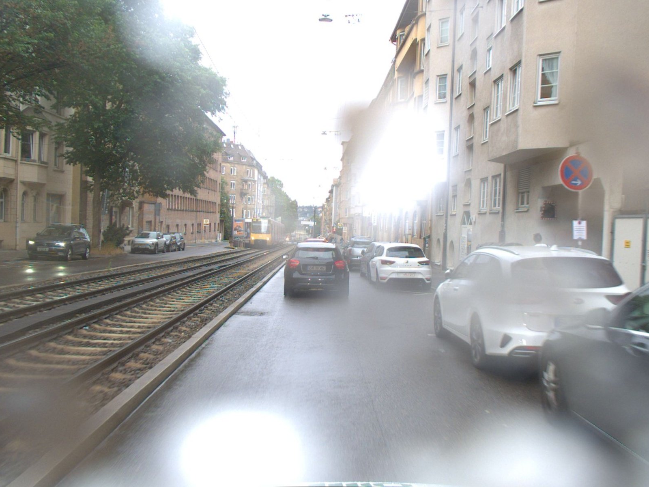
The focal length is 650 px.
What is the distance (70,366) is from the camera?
8291mm

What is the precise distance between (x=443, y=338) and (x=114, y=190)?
35958 mm

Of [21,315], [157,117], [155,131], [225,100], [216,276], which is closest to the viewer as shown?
[21,315]

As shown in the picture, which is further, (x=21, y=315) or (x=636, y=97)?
(x=636, y=97)

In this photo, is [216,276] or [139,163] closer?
[216,276]

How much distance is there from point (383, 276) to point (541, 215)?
5078 millimetres

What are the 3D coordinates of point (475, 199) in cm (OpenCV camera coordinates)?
(635, -174, 2749)

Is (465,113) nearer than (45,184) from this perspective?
Yes

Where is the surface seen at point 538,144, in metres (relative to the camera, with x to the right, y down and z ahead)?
(5.88, -2.60, 18.01)

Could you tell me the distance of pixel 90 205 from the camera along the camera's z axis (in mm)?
47691

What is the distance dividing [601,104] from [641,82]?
3.92ft

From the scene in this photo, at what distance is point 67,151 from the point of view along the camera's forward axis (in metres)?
38.5

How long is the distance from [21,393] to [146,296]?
8.75 metres

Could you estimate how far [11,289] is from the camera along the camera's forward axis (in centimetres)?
1652

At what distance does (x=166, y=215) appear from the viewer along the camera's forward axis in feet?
238

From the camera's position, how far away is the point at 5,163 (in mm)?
33190

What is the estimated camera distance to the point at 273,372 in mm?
7580

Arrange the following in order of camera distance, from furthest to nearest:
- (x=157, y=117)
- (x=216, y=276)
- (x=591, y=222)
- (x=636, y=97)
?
(x=157, y=117)
(x=216, y=276)
(x=591, y=222)
(x=636, y=97)

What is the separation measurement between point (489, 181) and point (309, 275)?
37.4 ft

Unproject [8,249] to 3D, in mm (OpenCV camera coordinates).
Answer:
(-16896, 291, 35056)

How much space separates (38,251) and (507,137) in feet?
72.1

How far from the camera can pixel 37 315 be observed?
39.1 ft

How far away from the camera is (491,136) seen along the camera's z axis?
21.6m
